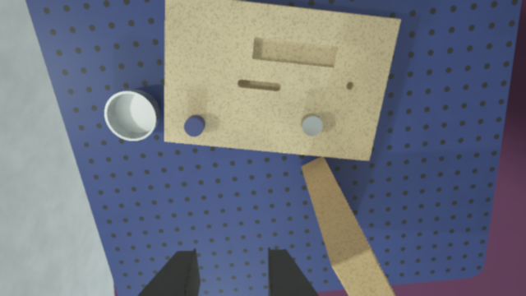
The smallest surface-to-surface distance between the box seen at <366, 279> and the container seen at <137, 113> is 14 cm.
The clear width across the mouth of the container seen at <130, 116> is 4 cm.
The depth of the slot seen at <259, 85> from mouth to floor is 1 cm.
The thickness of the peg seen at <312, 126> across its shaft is 2 cm.
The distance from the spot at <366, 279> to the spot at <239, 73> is 19 cm.
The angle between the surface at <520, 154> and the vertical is 90 degrees.
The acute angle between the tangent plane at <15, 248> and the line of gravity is 0 degrees.
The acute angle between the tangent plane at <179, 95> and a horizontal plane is 0 degrees.
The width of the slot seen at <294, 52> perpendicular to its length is 2 cm.
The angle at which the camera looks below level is 71 degrees.
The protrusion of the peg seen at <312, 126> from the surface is 1 cm.
